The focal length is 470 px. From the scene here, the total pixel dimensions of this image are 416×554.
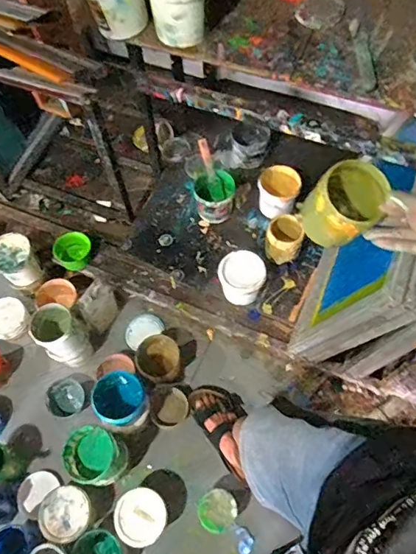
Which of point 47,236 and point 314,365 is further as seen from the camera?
point 47,236

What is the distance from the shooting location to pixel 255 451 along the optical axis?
29.24 inches

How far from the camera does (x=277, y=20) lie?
885 mm

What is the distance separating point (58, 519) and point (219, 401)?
50.2 centimetres

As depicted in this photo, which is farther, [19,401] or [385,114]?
[19,401]

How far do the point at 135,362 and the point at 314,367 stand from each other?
51.3cm

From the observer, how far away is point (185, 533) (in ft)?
4.03

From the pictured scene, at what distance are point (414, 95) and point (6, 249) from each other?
48.38 inches

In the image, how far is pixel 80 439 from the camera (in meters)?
1.17

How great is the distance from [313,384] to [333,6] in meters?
0.98

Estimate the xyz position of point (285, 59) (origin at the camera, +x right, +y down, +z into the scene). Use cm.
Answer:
(15.0, -42.4, 91.5)

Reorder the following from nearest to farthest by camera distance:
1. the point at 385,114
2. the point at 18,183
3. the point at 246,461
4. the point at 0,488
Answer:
1. the point at 246,461
2. the point at 385,114
3. the point at 0,488
4. the point at 18,183

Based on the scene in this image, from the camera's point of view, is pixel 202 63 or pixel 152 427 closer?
pixel 202 63

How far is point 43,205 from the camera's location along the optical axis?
1603mm

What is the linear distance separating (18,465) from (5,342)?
0.35m

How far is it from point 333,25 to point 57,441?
1281mm

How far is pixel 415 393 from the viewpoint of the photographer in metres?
1.26

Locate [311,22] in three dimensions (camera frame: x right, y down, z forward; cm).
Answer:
(18.8, -46.4, 85.6)

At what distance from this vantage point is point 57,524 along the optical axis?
3.799 ft

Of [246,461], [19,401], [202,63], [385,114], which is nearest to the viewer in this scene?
[246,461]

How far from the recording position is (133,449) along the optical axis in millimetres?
1311

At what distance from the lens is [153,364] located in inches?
53.79

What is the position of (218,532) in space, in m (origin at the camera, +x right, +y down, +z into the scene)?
(0.025, 0.630, 1.176)
